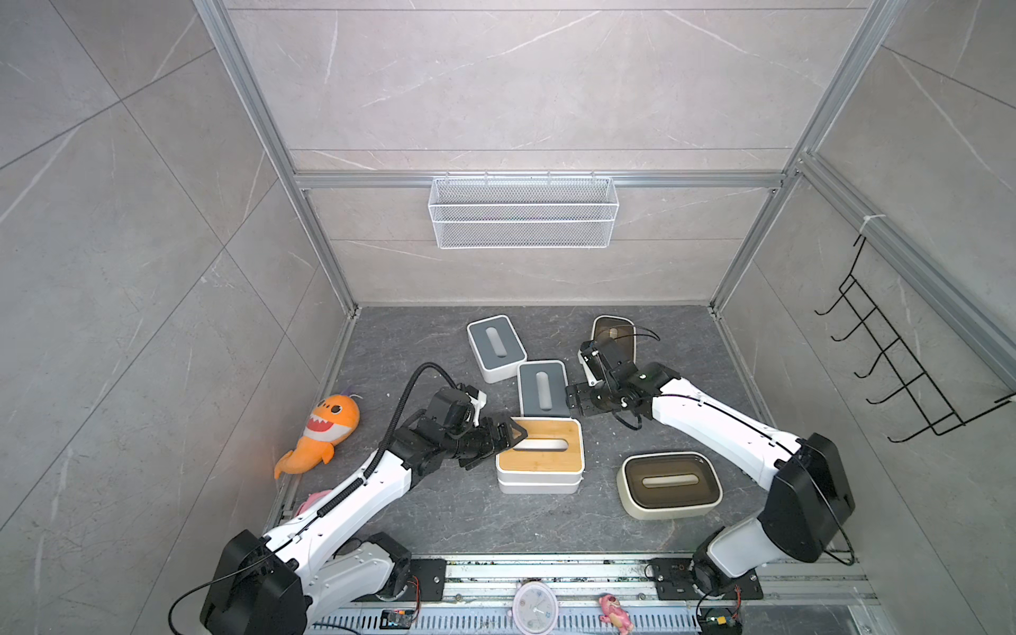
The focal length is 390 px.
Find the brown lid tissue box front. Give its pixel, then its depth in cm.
(650, 487), 81.3 cm
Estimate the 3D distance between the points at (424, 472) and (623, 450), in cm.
53.1
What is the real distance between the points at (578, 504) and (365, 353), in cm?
71.1
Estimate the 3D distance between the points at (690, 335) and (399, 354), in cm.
86.3
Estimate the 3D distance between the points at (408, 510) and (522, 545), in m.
0.26
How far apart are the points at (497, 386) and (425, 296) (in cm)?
40.9
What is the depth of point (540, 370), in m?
1.01
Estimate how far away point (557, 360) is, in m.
1.02
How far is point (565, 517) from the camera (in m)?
0.83
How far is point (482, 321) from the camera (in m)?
1.11
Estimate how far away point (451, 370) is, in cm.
107.7
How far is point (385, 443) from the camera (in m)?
0.57
